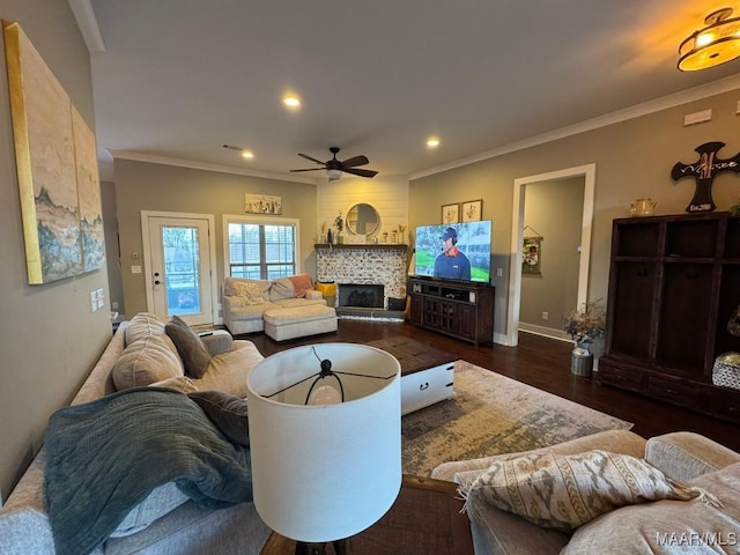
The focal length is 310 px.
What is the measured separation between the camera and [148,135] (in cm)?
405

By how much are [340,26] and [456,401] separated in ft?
10.1

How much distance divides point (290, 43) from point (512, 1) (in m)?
1.47

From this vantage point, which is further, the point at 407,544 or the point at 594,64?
the point at 594,64

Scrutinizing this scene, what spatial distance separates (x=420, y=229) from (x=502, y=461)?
186 inches

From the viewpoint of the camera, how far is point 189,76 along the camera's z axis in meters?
2.69

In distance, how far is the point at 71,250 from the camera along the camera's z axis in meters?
1.44

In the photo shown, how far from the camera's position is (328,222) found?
6625 mm

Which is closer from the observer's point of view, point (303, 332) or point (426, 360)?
point (426, 360)

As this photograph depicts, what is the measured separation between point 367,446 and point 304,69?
114 inches

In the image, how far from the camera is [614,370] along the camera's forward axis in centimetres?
310

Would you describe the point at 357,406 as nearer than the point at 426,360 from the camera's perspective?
Yes

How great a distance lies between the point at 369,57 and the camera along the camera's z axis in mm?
2395

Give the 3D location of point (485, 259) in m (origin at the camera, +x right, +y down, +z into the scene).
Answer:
(1.63, -0.25, 4.41)

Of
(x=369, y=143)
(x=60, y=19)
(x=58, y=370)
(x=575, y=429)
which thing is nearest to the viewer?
(x=58, y=370)

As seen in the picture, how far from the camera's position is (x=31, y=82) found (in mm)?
1112

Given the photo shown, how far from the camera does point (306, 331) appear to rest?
496 centimetres

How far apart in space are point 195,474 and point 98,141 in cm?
525

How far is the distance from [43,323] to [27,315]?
16 cm

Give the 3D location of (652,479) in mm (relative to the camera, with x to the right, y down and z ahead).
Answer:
(705, 503, 776)

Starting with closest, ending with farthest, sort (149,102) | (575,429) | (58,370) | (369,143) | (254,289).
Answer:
1. (58,370)
2. (575,429)
3. (149,102)
4. (369,143)
5. (254,289)

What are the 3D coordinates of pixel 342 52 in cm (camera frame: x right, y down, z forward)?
(-20, -169, 234)

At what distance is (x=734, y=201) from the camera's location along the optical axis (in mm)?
2674
